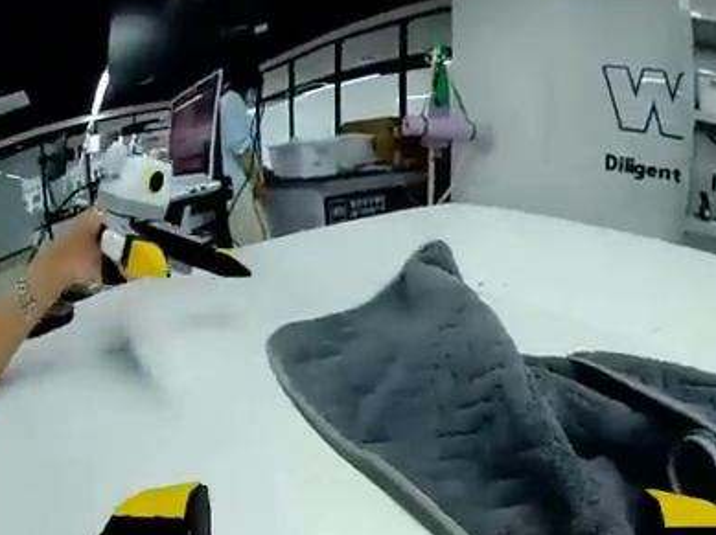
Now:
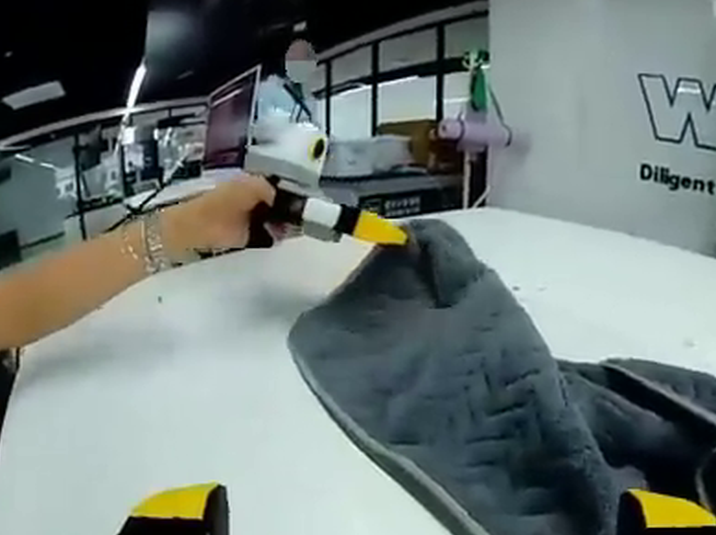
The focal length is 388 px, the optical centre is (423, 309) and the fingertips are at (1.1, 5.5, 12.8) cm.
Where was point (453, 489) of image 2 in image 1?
[425, 485]
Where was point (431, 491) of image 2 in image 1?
[403, 488]
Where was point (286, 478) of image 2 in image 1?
[264, 477]
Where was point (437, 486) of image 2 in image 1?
[408, 482]
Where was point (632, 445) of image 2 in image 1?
[601, 436]
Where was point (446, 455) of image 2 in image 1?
[416, 450]
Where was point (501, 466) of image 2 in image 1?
[471, 459]
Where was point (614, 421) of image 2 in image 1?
[583, 413]
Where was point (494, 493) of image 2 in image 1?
[465, 487]
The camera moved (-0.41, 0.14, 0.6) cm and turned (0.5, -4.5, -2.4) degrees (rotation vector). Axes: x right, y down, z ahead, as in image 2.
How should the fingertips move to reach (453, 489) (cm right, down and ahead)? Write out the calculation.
In image 1: (425, 485)
Lens distortion: too large to triangulate
Estimated depth ≈ 18.6 cm
Right of the camera ≈ 1.6 cm
Down from the camera ≈ 9.4 cm
Offset = (right, down, depth) - fingertips = (1.6, 9.4, 18.6) - (1.1, 5.5, 12.8) = (0.5, 3.9, 5.8) cm
Would closing now pinch that exact spot? no
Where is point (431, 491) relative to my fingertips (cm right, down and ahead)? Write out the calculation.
In image 1: (403, 488)
Lens distortion: too large to triangulate
Estimated depth ≈ 19.1 cm
Right of the camera ≈ 0.4 cm
Down from the camera ≈ 9.7 cm
Offset = (right, down, depth) - fingertips = (0.4, 9.7, 19.1) - (1.1, 5.5, 12.8) = (-0.7, 4.2, 6.3) cm
Would closing now pinch that exact spot? no
